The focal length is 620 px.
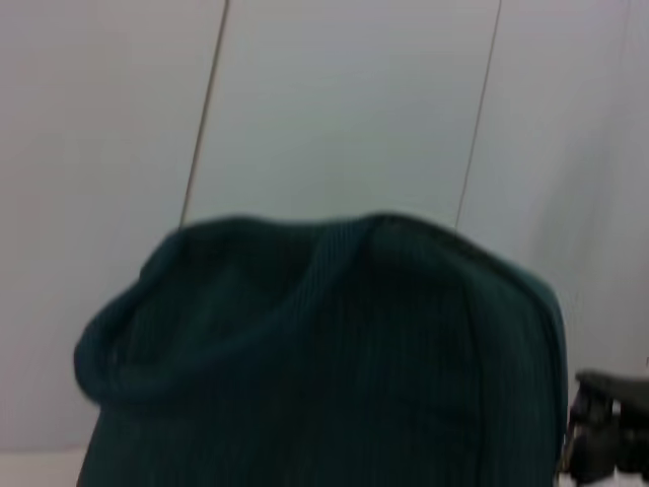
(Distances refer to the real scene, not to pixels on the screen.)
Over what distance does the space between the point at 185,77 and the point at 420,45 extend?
0.295 metres

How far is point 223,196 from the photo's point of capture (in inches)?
20.87

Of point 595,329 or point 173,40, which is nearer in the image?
point 173,40

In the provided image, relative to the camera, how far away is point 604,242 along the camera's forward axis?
1.045m

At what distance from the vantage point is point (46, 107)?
16.86 inches

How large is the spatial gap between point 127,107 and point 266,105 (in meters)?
0.129

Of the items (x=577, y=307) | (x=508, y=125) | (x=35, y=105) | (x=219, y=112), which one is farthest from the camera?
(x=577, y=307)

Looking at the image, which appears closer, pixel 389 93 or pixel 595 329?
pixel 389 93

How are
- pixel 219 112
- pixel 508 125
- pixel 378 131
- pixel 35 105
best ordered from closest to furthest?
pixel 35 105, pixel 219 112, pixel 378 131, pixel 508 125

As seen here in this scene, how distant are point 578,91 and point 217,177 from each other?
635 mm

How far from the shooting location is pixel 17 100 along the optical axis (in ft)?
1.367

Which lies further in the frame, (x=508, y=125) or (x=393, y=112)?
(x=508, y=125)

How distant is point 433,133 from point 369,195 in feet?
0.400

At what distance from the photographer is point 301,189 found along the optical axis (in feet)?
1.927

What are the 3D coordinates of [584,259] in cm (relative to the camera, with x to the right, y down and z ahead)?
(43.0, 2.0, 100.3)

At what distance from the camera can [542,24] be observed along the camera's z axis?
830mm

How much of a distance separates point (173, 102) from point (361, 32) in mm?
223

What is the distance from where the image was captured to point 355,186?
63.5 cm

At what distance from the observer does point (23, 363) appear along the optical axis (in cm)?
44.2

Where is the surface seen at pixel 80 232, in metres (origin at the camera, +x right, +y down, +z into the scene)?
(-0.173, -0.010, 0.455)

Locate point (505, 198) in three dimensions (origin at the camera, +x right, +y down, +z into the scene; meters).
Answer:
(0.250, -0.065, 0.826)

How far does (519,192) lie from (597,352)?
16.13 inches

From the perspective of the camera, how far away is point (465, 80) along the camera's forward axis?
736 millimetres
